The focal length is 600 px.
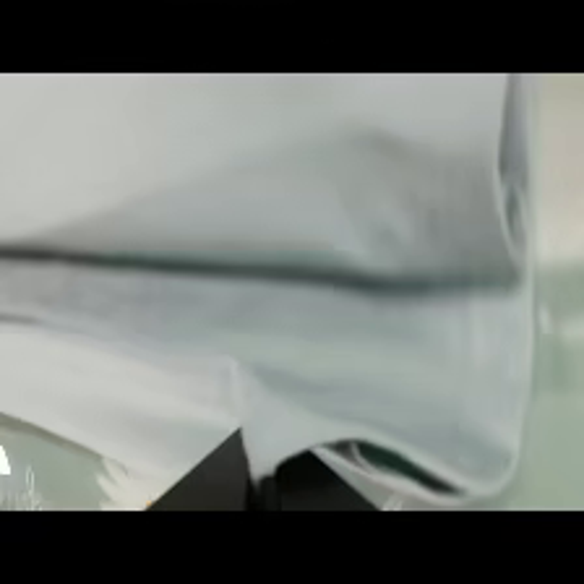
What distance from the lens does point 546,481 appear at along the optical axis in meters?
0.219

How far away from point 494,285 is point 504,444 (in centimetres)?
6.2

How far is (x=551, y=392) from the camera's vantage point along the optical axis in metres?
0.208

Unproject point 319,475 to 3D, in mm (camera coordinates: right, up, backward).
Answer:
(16, -38, -150)

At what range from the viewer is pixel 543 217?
18.9 cm

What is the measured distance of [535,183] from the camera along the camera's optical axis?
0.186 metres

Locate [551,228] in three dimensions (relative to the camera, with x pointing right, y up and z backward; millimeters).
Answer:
(94, 30, -188)

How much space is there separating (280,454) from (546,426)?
0.352 ft

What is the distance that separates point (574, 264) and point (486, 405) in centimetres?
6.3

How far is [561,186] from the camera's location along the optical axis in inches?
7.14

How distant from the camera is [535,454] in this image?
0.719ft

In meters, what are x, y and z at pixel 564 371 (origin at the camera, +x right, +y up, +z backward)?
(0.105, -0.016, -0.202)

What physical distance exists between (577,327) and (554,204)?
41 millimetres

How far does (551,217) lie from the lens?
18.7 centimetres

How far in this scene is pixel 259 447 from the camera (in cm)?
17.8

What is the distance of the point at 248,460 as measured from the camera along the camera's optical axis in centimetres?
16.4
